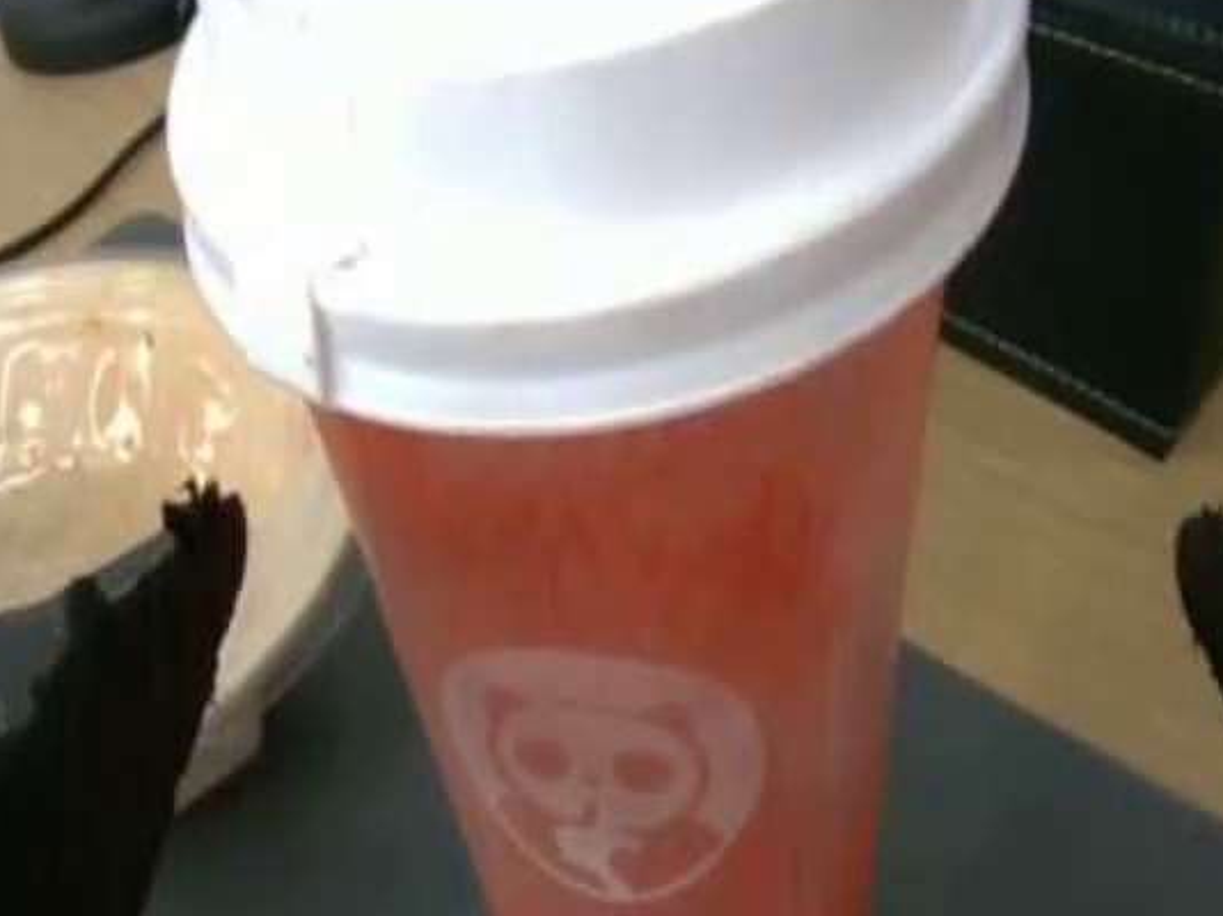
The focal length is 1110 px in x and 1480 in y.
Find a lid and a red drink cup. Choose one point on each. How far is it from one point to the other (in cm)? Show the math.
Lid: at (603, 81), depth ≈ 8.1 cm
Red drink cup: at (594, 280), depth ≈ 8.5 cm
Gap across the image ≈ 1.0 cm
Depth gap = 8.5 - 8.1 = 0.4 cm
Distance = √(gap across the image² + depth gap²) = √(1.0² + 0.4²) = 1.1 cm
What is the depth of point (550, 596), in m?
0.105
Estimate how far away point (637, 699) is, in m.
0.113
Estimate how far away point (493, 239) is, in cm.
8.7
